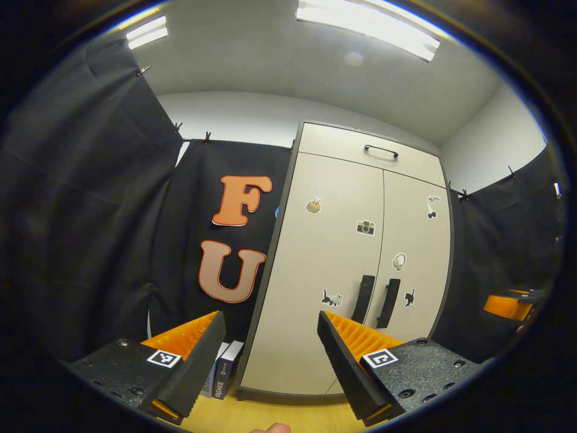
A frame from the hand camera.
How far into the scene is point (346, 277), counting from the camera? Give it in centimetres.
Seen from the camera, point (346, 277) lies at a depth of 42 cm.
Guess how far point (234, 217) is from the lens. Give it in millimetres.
The depth of point (234, 217) is 893 mm.
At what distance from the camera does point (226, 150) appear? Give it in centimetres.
Seen from the camera, point (226, 150) lies at a depth of 104 cm.
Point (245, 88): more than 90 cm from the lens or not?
Yes
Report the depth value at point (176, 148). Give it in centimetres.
The range from the camera to point (176, 148) is 89 cm.
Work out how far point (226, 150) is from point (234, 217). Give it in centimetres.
Straight-line distance, point (226, 150) to point (234, 217): 49 cm.
